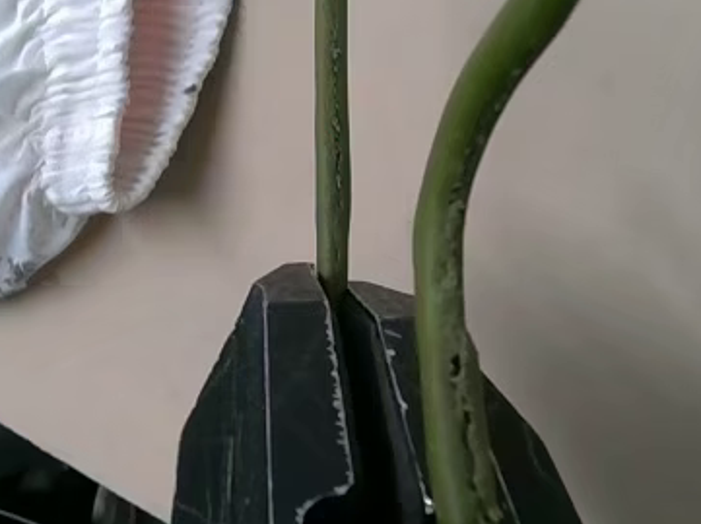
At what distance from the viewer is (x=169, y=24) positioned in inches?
6.10

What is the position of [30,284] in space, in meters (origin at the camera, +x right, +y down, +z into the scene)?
(-0.080, 0.006, 0.186)

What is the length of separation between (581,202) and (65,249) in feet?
0.36

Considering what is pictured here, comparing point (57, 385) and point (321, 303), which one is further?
point (57, 385)

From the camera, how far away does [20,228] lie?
165 millimetres

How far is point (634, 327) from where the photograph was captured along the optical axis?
12.9 centimetres

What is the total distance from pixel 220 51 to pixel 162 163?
0.03m

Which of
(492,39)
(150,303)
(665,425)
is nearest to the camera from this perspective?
(492,39)

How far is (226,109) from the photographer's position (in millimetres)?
164

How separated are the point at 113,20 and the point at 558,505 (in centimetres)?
13.1

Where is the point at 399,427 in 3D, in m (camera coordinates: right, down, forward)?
(0.004, 0.013, 0.063)

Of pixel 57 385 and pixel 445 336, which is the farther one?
pixel 57 385

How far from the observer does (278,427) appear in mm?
62

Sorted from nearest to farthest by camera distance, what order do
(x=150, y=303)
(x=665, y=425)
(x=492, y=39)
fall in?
(x=492, y=39) < (x=665, y=425) < (x=150, y=303)

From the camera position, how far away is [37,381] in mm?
184

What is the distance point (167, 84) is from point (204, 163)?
2.0cm

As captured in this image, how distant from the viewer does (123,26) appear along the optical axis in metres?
0.15

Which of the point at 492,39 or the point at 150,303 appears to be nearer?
the point at 492,39

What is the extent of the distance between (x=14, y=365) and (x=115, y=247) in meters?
0.04

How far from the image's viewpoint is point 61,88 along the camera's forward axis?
0.16 m

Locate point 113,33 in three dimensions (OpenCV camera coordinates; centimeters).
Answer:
(-4.8, -4.7, 15.3)

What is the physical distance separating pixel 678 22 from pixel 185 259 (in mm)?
103

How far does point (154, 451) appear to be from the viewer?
0.548 ft
